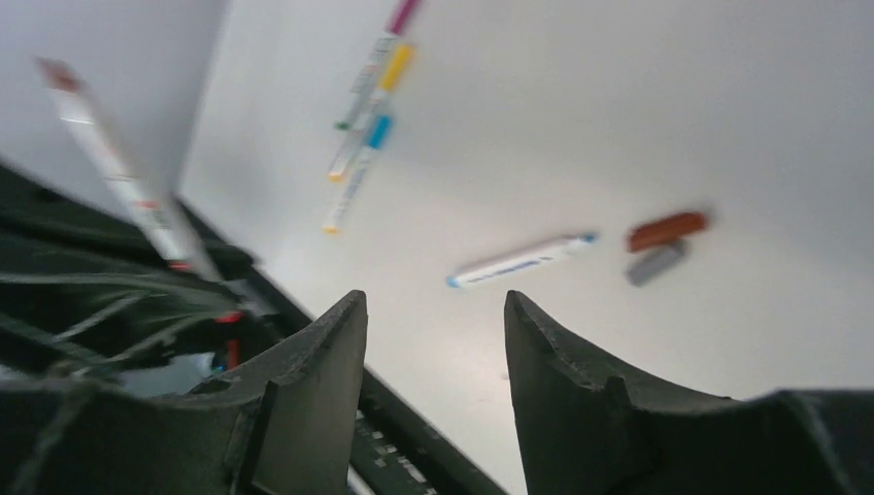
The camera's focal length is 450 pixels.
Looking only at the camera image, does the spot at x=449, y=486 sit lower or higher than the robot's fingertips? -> lower
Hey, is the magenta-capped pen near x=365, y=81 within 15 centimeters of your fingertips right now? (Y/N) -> N
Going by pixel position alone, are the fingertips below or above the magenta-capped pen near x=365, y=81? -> below
